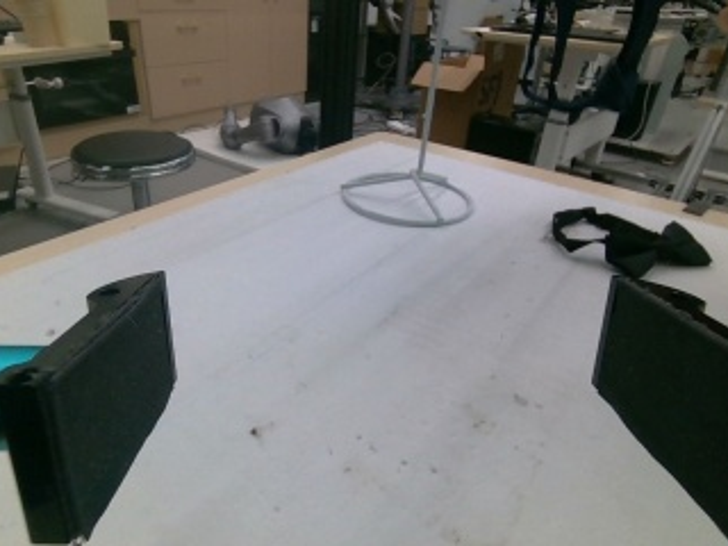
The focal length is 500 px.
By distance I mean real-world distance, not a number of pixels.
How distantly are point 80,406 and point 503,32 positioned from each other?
7.140 ft

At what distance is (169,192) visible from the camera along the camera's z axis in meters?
2.106

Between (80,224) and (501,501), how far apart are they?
192.5 centimetres

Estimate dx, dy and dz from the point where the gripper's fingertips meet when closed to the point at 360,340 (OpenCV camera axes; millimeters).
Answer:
(-5, 35, 202)

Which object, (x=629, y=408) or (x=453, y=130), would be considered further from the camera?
(x=453, y=130)

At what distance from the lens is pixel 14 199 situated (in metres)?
1.840

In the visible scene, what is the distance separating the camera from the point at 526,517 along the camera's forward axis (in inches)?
8.60

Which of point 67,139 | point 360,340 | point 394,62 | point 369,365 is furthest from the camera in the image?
point 394,62

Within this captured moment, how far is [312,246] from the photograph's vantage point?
0.417 metres

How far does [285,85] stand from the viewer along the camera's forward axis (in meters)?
3.292

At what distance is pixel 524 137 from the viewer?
2086 millimetres

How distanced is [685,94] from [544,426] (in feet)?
15.197

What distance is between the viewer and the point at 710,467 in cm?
7.2

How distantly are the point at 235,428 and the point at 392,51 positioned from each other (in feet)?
12.099

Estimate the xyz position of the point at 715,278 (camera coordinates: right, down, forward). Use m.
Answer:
(0.292, 0.005, 0.427)

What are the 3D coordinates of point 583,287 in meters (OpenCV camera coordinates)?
(0.171, 0.012, 0.396)

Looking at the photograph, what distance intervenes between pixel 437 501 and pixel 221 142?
265.1 cm

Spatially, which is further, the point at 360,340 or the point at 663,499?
the point at 360,340

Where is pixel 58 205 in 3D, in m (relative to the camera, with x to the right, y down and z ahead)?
(-1.158, -0.254, 1.792)

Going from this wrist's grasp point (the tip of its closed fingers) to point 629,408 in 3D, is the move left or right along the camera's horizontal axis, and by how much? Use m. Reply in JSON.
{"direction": "right", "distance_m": 0.044}

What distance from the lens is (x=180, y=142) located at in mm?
1349

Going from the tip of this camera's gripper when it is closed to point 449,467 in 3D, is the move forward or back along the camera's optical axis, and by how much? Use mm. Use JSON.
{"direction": "forward", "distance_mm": 124}

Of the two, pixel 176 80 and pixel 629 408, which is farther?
pixel 176 80

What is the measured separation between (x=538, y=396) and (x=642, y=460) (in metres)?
0.056

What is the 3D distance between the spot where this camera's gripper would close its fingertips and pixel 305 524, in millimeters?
137

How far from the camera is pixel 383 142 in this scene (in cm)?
69.8

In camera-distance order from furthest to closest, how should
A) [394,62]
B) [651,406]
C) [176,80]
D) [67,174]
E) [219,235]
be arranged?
[394,62]
[176,80]
[67,174]
[219,235]
[651,406]
